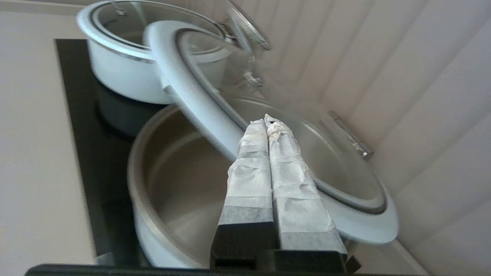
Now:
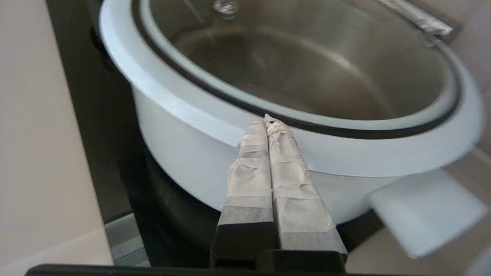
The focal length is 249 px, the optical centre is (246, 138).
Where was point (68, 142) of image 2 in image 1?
[80, 234]
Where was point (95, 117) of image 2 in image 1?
[101, 211]
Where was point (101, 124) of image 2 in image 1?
[105, 217]
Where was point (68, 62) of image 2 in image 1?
[81, 157]
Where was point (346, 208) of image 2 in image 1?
out of view
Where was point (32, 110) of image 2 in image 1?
[53, 205]
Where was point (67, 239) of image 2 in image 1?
out of view
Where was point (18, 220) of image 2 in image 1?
out of view
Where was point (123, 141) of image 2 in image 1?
[121, 233]
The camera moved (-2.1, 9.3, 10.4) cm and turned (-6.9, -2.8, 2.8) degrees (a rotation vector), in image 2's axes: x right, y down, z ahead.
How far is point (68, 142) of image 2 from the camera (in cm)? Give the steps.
Match in image 1: (80, 234)
Lens distortion: small
Corrected for the turn = (80, 234) rotated by (6.9, 2.8, -2.8) degrees = (107, 206)
Parallax in y = 206 - 142 = 64 px
Pixels from centre = 206 - 138 = 68 px
Depth = (focal length × move down - pixels from centre × move ahead) / parallax = (249 × 9.3 - 68 × 10.4) / 64 = (2315.7 - 707.2) / 64 = 1608.5 / 64 = 25.1 cm
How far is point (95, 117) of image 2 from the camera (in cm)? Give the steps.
Match in image 1: (101, 211)
Lens distortion: small
Corrected for the turn = (101, 211) rotated by (6.9, 2.8, -2.8) degrees = (123, 184)
Parallax in y = 184 - 117 = 67 px
Pixels from centre = 184 - 138 = 46 px
Depth = (focal length × move down - pixels from centre × move ahead) / parallax = (249 × 9.3 - 46 × 10.4) / 67 = (2315.7 - 478.4) / 67 = 1837.3 / 67 = 27.4 cm
